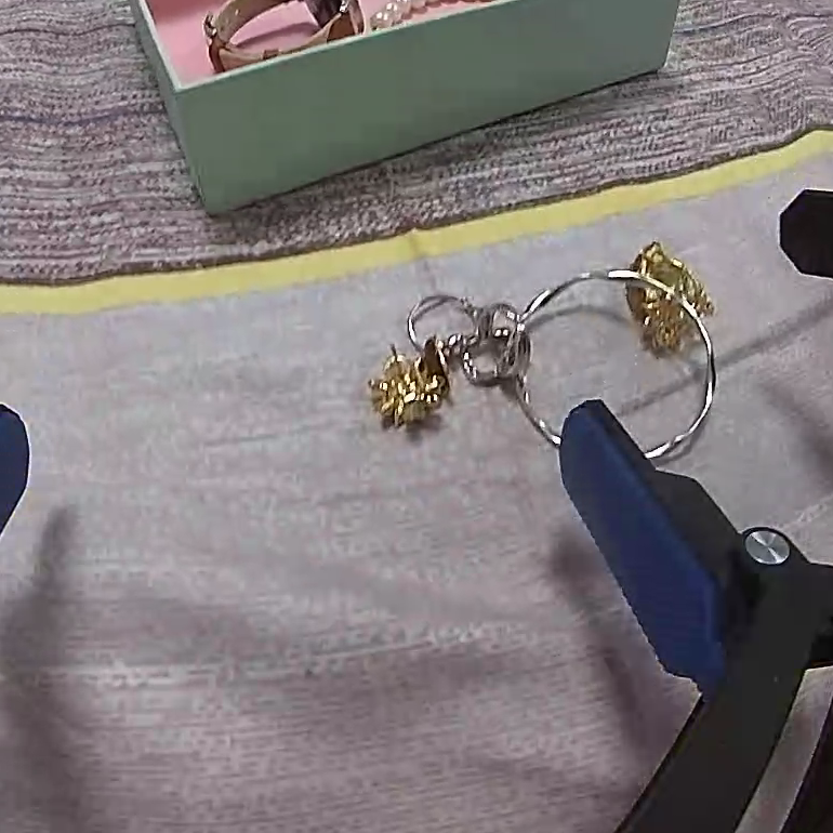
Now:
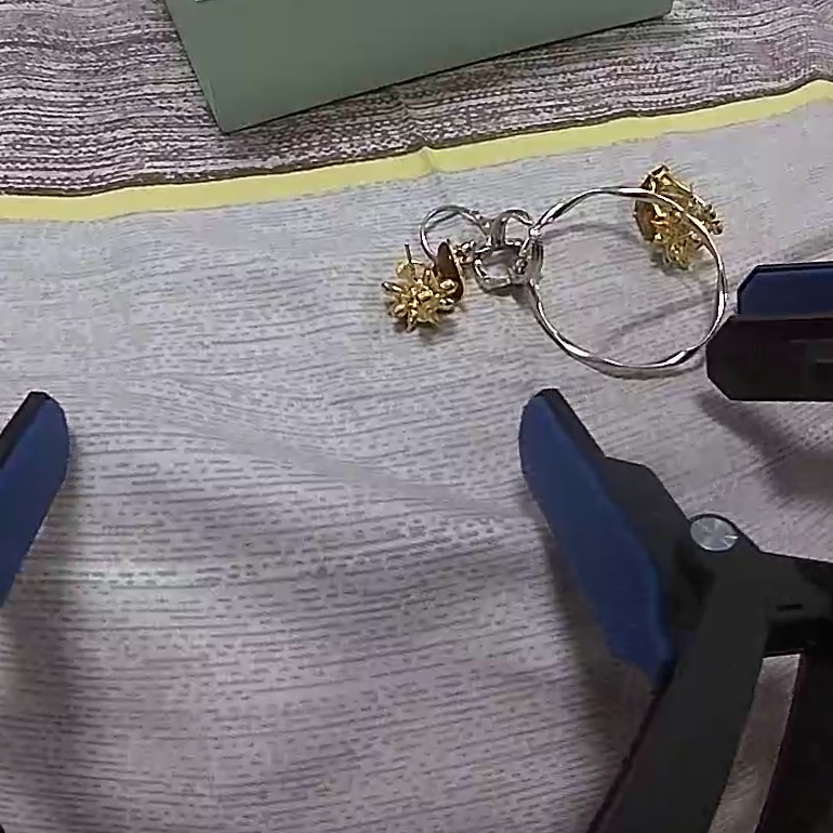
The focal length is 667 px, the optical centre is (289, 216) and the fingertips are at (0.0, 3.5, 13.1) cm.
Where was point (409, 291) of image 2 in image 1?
[395, 388]
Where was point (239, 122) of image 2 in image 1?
[226, 204]
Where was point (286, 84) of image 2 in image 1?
[272, 165]
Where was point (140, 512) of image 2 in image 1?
[130, 617]
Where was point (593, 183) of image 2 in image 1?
[583, 264]
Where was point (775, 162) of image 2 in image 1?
[769, 228]
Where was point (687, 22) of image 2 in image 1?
[681, 74]
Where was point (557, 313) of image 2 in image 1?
[546, 403]
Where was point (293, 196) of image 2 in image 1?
[281, 286]
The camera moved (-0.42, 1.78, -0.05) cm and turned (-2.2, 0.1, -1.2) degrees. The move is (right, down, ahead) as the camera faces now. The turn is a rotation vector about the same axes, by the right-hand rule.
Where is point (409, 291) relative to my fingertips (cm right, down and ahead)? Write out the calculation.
Match in image 1: (395, 388)
Lens distortion: too large to triangulate
Depth by eye ≈ 15.4 cm
Right of the camera = (x - centre x) * depth / focal length = (409 - 289) * 15.4 / 667 = 2.8 cm
Down from the camera = (y - centre y) * depth / focal length = (291 - 216) * 15.4 / 667 = 1.7 cm
From the fingertips = (right, down, depth) - fingertips = (2.8, 1.7, 15.4) - (0.0, 3.5, 13.1) = (2.8, -1.8, 2.3) cm
Would the fingertips close on that exact spot? no
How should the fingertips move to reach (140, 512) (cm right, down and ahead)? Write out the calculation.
Match in image 1: (130, 617)
Lens distortion: too large to triangulate
Depth by eye ≈ 11.1 cm
Right of the camera ≈ -2.7 cm
Down from the camera ≈ 5.4 cm
From the fingertips = (right, down, depth) - fingertips = (-2.7, 5.4, 11.1) - (0.0, 3.5, 13.1) = (-2.7, 1.9, -2.0) cm
Would the fingertips close on that exact spot? maybe
